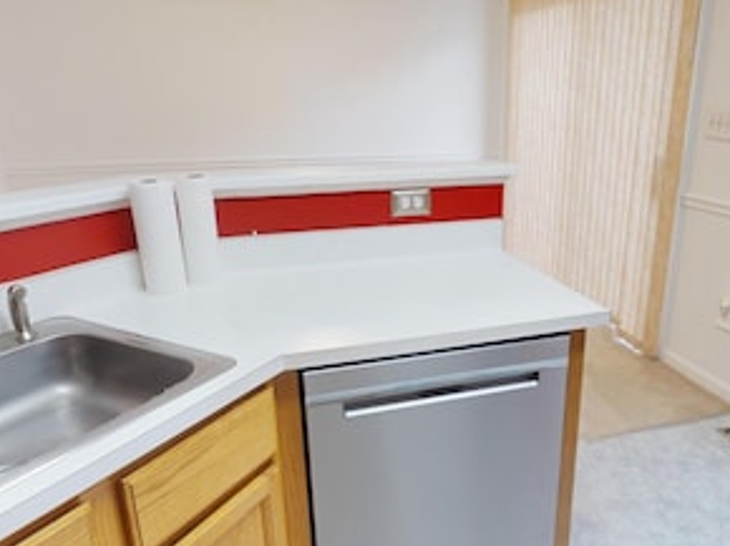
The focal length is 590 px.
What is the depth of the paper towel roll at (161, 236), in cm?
138.3
